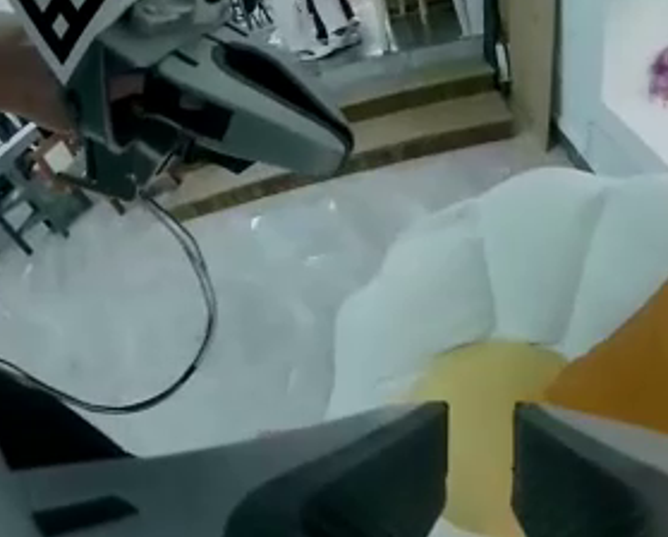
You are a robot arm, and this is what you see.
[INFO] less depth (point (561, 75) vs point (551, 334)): point (551, 334)
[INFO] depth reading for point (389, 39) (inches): 84.5
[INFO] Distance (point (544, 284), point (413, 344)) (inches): 11.0
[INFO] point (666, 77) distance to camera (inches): 24.0
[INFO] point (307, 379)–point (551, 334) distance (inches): 28.6
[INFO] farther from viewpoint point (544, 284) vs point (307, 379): point (307, 379)
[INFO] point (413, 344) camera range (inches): 27.2
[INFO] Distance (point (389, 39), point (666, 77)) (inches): 75.4
